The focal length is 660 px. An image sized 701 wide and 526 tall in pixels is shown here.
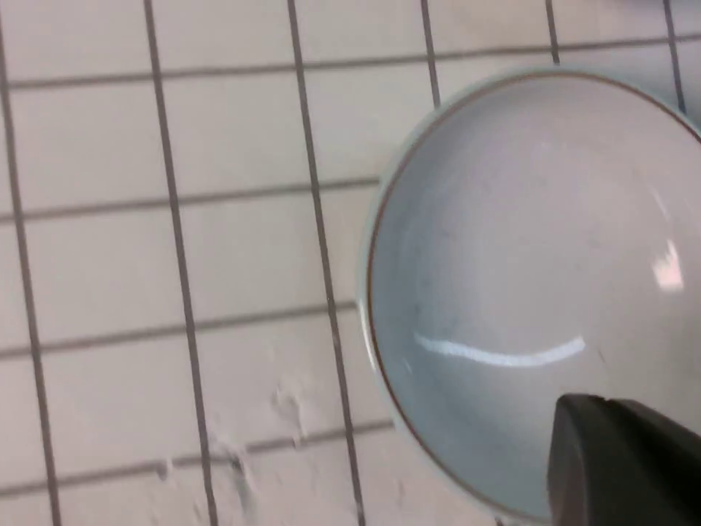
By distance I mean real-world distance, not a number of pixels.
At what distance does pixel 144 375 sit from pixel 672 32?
0.737 feet

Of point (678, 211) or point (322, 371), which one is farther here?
point (678, 211)

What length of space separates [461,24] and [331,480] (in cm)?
16.3

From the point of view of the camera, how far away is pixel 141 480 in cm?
20.8

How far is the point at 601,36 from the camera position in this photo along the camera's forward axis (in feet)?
0.80

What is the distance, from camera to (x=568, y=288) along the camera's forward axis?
235 millimetres

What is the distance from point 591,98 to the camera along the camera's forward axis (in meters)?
0.23

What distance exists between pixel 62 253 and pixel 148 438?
64mm

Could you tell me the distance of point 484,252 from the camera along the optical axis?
0.757ft

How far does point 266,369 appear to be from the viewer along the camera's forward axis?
216mm

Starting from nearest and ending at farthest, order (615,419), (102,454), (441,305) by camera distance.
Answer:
(615,419) < (102,454) < (441,305)

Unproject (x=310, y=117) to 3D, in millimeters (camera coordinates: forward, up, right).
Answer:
(224, 49, -13)

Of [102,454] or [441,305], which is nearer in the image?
[102,454]

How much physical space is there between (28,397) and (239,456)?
0.220ft

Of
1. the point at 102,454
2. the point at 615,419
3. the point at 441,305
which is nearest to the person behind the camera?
the point at 615,419

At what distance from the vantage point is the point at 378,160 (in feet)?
0.74

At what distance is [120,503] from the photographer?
0.677 feet

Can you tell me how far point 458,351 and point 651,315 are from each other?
74 millimetres

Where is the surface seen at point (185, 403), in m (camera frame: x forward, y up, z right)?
(0.212, -0.045, -0.053)

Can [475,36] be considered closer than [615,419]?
No

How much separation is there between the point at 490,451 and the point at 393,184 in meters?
0.09

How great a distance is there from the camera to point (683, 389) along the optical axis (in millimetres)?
238

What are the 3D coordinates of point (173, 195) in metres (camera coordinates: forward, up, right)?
(0.215, 0.022, -0.057)
